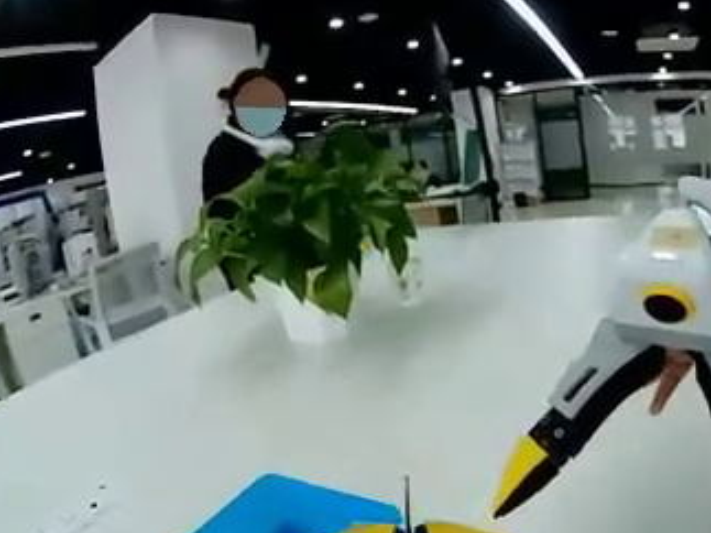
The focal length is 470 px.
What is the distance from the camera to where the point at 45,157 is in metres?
4.997

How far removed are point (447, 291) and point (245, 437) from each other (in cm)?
55.0

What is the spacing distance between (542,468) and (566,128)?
5921mm

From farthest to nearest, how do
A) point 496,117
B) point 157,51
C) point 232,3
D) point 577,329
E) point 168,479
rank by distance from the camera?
point 496,117 > point 232,3 > point 157,51 > point 577,329 > point 168,479

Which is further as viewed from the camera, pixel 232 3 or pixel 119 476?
pixel 232 3

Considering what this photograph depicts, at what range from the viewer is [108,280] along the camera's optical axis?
7.881ft

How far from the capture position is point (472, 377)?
530mm

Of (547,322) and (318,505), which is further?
(547,322)

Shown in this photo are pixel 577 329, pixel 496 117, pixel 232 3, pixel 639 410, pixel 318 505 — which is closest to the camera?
pixel 318 505

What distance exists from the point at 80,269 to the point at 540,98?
17.608 feet

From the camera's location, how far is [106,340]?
2.298 m

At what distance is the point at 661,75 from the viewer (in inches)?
180.01

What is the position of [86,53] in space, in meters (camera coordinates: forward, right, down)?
(3.454, -2.507, -2.000)

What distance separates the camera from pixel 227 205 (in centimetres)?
78.5

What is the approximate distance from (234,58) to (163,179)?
4.007ft

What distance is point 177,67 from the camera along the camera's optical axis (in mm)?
3098

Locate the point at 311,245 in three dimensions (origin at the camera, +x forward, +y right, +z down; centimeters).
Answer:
(66.2, -6.3, -3.0)

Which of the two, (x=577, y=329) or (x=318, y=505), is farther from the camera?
(x=577, y=329)

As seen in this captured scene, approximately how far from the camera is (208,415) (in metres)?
0.556

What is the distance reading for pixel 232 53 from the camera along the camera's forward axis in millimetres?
3506

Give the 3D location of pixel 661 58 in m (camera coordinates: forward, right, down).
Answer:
(4.499, 3.713, -2.759)

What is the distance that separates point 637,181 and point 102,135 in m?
5.878

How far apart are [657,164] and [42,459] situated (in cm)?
621.6
